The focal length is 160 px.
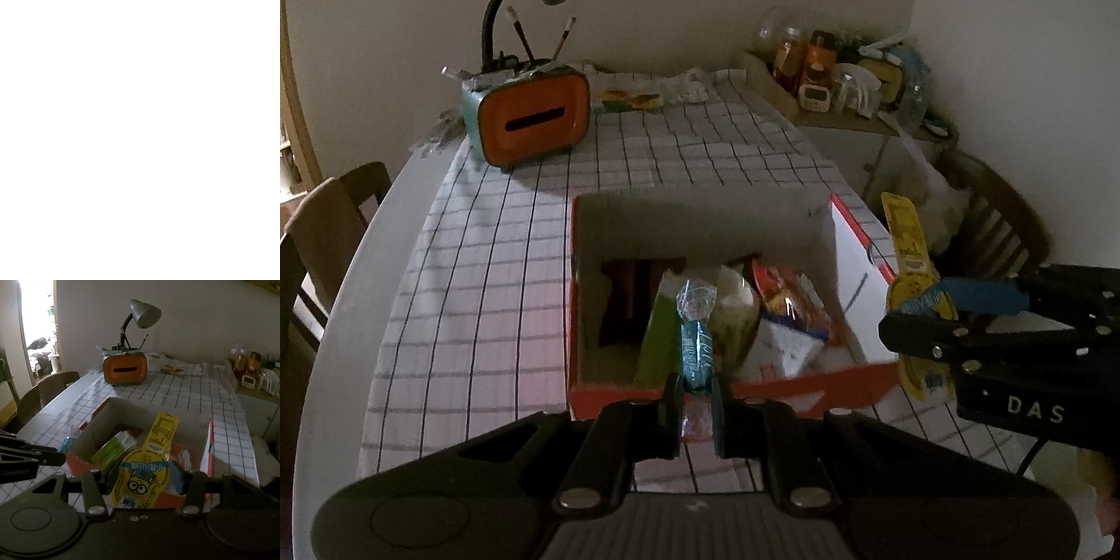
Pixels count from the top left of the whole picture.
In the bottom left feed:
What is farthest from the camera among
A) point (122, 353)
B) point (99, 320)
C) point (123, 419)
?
point (99, 320)

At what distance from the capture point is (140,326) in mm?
685

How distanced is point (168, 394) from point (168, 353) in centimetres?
48.2

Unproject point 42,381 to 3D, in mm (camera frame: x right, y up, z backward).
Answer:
(-523, 211, -723)

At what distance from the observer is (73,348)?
115.5 cm

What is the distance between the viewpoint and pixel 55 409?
0.584 metres

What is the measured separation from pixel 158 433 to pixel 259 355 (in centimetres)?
83.7

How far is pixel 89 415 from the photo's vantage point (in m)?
0.548

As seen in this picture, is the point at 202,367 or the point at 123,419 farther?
the point at 202,367

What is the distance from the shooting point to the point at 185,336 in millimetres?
887

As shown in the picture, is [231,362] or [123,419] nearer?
[123,419]

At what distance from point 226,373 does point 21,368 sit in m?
2.395

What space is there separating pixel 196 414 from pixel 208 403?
0.276m

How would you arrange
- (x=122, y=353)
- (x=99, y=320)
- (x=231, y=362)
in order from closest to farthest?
(x=122, y=353)
(x=231, y=362)
(x=99, y=320)

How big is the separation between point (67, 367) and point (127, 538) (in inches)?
58.45

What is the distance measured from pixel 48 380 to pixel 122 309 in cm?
65.1

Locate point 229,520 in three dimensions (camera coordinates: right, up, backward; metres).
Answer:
(0.033, -0.036, -0.043)

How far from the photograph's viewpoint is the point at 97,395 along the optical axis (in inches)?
25.61

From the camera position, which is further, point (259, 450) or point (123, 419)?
point (259, 450)

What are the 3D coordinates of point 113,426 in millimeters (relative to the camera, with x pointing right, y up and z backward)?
(-78, -19, -470)

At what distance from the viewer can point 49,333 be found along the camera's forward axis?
276.4 centimetres

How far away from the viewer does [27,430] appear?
18.91 inches

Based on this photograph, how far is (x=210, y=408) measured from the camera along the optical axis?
22.68 inches
